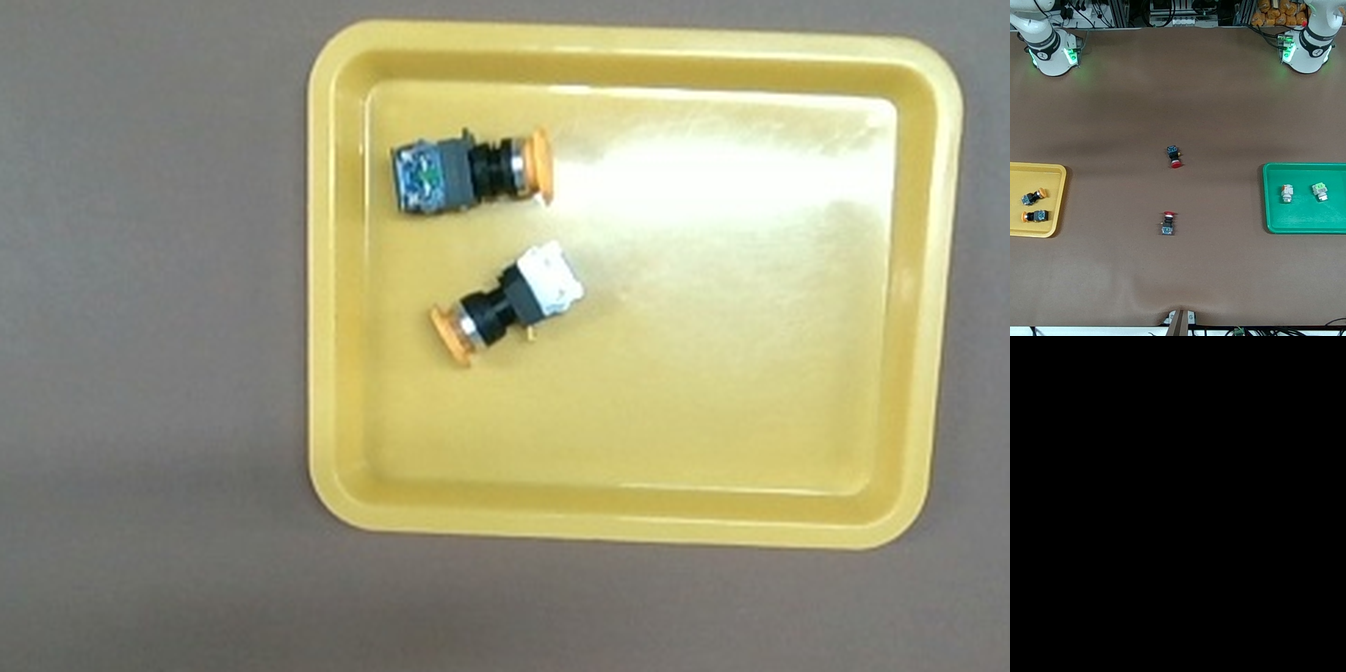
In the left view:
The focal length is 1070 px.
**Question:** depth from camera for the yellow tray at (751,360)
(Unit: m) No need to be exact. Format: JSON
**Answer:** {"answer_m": 0.59}

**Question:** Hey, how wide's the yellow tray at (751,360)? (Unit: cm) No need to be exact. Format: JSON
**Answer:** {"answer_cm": 33}

